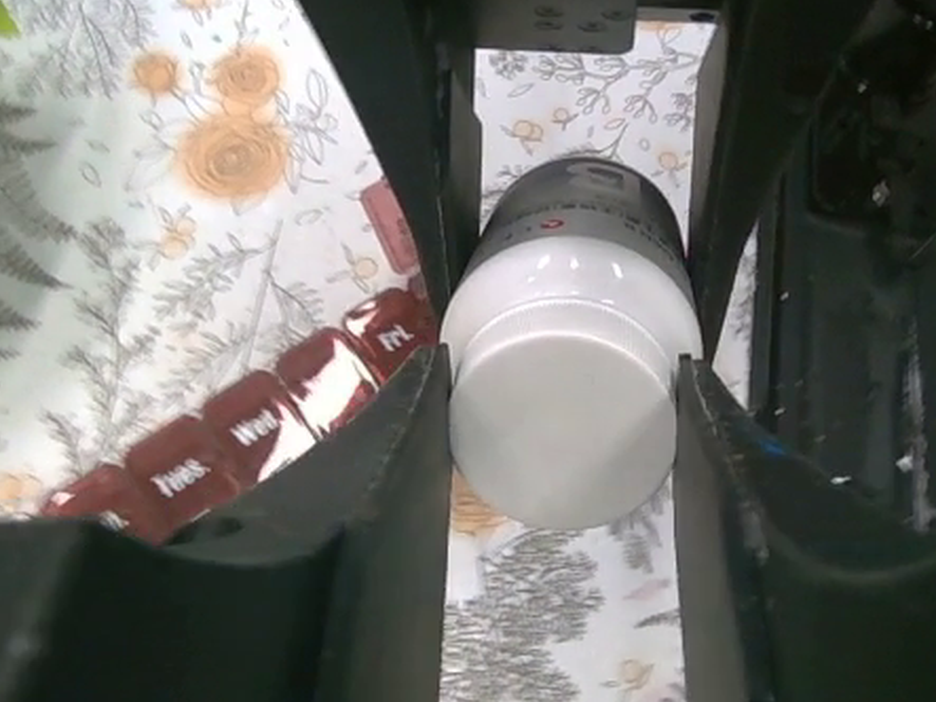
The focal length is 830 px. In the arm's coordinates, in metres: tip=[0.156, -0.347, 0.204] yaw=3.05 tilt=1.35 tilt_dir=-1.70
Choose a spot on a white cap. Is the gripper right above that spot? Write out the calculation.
White cap: pixel (560, 394)
Spot straight below the gripper: (567, 374)
Gap right in the image ≈ -0.003 m
Gap up in the image ≈ -0.008 m
Image right, in the arm's axes = (cos(yaw), sin(yaw)) = (cos(3.05), sin(3.05)) = (-0.996, 0.091)
Image up, in the arm's axes = (-sin(yaw), cos(yaw)) = (-0.091, -0.996)
Move = gap right · image right + gap up · image up = -0.003 · (-0.996, 0.091) + (-0.008) · (-0.091, -0.996) = (0.004, 0.008) m
New position = tip + move = (0.156, -0.347) + (0.004, 0.008) = (0.160, -0.339) m
Distance to move = √(0.004² + 0.008²) = 0.009 m
Lined up (within 0.02 m)? 0.009 < 0.02, so yes
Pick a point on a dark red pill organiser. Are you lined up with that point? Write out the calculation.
Dark red pill organiser: pixel (260, 423)
Spot straight below the gripper: (567, 374)
Gap right in the image ≈ -0.081 m
Gap up in the image ≈ 0.033 m (as if seen from straight overhead; perspective puts the point's pixel below the landing spot)
Image right, in the arm's axes = (cos(yaw), sin(yaw)) = (cos(3.05), sin(3.05)) = (-0.996, 0.091)
Image up, in the arm's axes = (-sin(yaw), cos(yaw)) = (-0.091, -0.996)
Move = gap right · image right + gap up · image up = -0.081 · (-0.996, 0.091) + 0.033 · (-0.091, -0.996) = (0.078, -0.040) m
New position = tip + move = (0.156, -0.347) + (0.078, -0.040) = (0.234, -0.387) m
Distance to move = √(0.078² + (-0.040)²) = 0.088 m
Lined up (within 0.02 m)? 0.088 ≥ 0.02, so no
